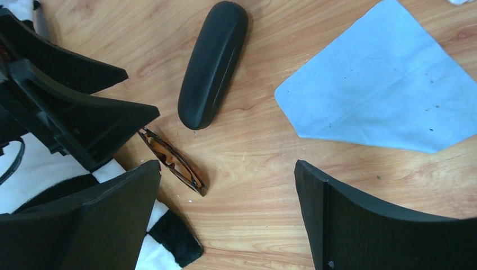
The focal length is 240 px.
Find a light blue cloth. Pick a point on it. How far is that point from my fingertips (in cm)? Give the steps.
Where the fingertips would meet: pixel (226, 165), depth ≈ 14.9 cm
Light blue cloth: pixel (381, 92), depth ≈ 21.9 cm
Ahead = object depth - fingertip depth = 21.9 - 14.9 = 7.0 cm
Right of the fingertips ≈ 13.8 cm
Down from the fingertips ≈ -5.7 cm
Straight-line distance = √(ahead² + right² + down²) = √(7.0² + 13.8² + (-5.7)²) = 16.5 cm
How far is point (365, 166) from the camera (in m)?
0.230
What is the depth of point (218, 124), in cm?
32.7
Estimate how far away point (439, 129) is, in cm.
19.8
